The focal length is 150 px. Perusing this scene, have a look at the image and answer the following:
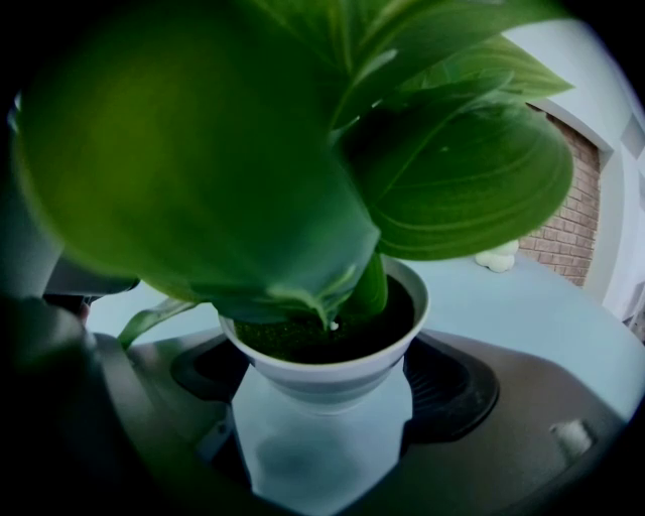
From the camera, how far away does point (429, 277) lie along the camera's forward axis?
0.252m

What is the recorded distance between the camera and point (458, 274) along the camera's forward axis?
249mm

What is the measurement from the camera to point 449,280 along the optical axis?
23.1 cm

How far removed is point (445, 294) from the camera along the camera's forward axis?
0.641ft

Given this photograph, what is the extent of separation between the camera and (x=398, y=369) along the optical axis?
4.25 inches

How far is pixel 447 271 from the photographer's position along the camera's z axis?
26.5 centimetres

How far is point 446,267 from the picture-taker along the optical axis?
281mm

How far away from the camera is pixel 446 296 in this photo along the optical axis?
19.1cm

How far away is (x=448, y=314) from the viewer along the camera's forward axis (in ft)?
0.510
